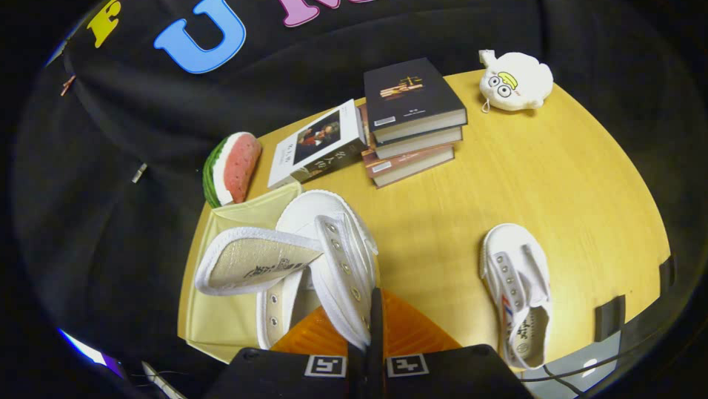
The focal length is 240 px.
lens-to-wooden table at pixel (x=553, y=170) distance (millimetres) = 326
camera depth of the leaning book at pixel (x=317, y=144) (millimetres) = 517
farther item, the watermelon-slice toy at pixel (x=232, y=169) vs the white plush toy at pixel (x=515, y=81) = watermelon-slice toy
the orange ribbed panel at pixel (x=413, y=330) observed depth (millimetres) = 89
the surface at (x=398, y=218) depth from viewpoint (millimetres) = 413
